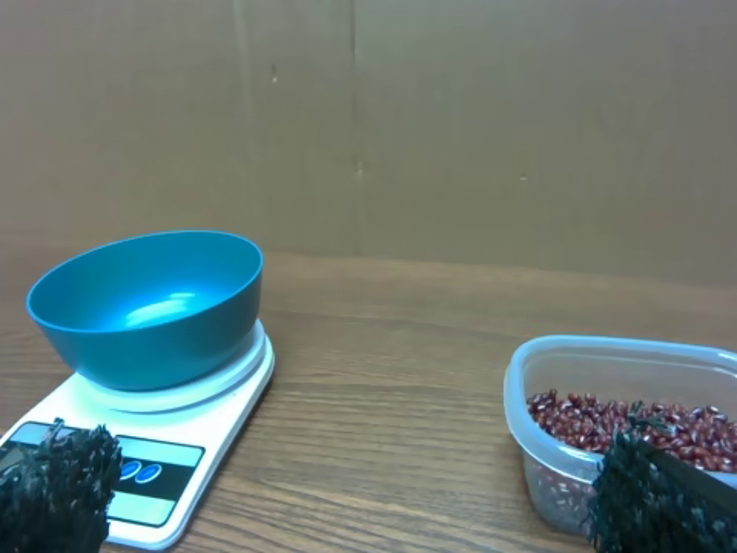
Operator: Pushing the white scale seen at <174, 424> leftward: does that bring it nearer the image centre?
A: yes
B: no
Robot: B: no
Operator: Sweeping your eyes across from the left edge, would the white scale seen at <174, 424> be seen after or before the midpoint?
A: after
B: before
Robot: B: before
